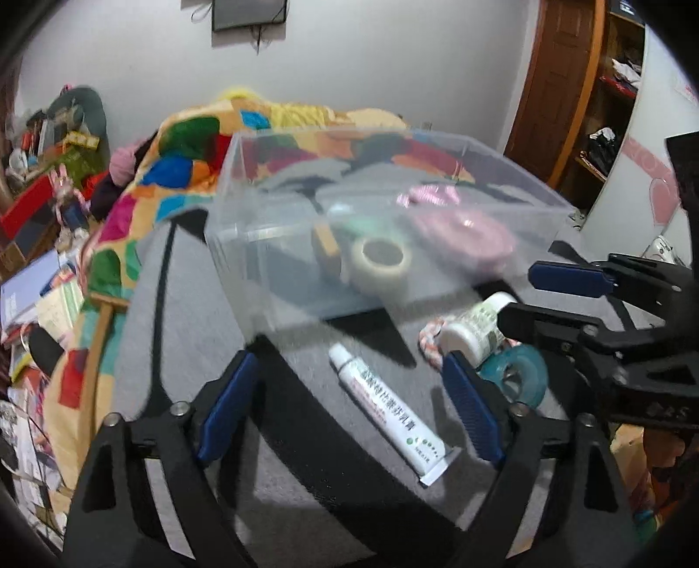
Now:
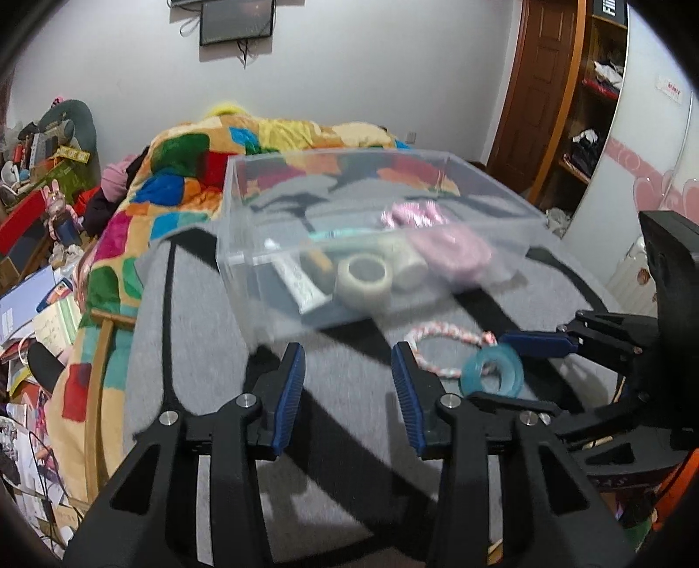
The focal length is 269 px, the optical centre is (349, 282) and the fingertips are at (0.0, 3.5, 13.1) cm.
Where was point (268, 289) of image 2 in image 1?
[269, 273]
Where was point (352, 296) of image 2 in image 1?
[365, 281]
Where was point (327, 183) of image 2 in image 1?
[340, 167]
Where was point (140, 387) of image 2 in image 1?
[128, 376]
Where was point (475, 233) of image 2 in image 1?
[497, 221]
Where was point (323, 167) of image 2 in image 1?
[335, 152]
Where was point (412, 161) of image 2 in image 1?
[428, 149]
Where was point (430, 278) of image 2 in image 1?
[449, 267]
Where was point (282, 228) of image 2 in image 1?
[290, 207]
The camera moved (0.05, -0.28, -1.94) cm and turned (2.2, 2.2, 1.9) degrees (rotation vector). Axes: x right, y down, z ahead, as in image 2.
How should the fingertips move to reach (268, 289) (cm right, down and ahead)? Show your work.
Match in image 1: (269, 273)
Lens distortion: too large to triangulate
Depth by eye ≈ 13.4 cm
Right of the camera ≈ -4.2 cm
Down from the camera ≈ 0.4 cm
Offset = (right, down, depth) - fingertips = (-4.2, 0.4, 13.4) - (0.0, 3.5, 13.1) = (-4.2, -3.1, 0.3) cm
Is that point where the fingertips would close? no
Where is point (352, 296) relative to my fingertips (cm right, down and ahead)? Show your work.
Match in image 1: (365, 281)
Lens distortion: small
Corrected for the turn = (365, 281) rotated by (-2.2, -2.2, -1.9) degrees = (355, 291)
Shift in y = 291 - 296 = -5 px, too small to triangulate
Depth by eye ≈ 16.4 cm
Right of the camera = (x - centre x) * depth / focal length = (352 - 349) * 16.4 / 269 = 0.2 cm
Down from the camera = (y - centre y) * depth / focal length = (296 - 282) * 16.4 / 269 = 0.9 cm
Offset = (right, down, depth) - fingertips = (0.2, 0.9, 16.4) - (0.0, 3.5, 13.1) = (0.2, -2.6, 3.3) cm
Is that point where the fingertips would close? no
